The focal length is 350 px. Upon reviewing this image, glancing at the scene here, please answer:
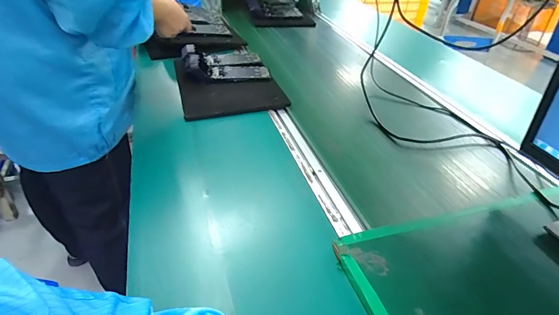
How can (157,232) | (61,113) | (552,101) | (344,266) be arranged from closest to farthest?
1. (344,266)
2. (552,101)
3. (61,113)
4. (157,232)

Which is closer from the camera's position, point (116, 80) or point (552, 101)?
point (552, 101)

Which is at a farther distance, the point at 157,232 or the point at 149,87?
the point at 157,232

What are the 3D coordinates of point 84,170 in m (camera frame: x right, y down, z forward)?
(-0.431, 0.028, 0.762)

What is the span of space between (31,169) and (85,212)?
0.479 feet

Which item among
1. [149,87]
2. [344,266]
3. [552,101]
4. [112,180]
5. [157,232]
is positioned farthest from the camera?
[157,232]

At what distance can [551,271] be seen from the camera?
458 millimetres

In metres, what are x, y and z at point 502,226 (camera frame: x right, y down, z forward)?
(0.342, 0.105, 0.530)

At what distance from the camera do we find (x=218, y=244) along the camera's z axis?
1.047 m

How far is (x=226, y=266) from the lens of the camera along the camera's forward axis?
106.0 cm

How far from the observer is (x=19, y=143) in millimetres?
685

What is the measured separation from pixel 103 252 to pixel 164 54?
1.850 ft

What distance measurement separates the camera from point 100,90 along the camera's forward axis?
2.285ft

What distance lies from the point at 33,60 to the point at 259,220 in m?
0.642

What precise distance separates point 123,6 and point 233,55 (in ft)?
1.420

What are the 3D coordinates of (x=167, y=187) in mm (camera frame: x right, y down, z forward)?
(-317, 85, 979)

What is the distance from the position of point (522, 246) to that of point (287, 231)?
1.927ft

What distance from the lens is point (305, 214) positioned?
93.8cm

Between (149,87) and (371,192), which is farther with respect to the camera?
(149,87)

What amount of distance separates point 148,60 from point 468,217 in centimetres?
88.1

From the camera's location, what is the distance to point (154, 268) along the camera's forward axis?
1.080 meters

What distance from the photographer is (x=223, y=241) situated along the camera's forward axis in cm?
104.9

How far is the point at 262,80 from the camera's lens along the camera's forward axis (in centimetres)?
90.8
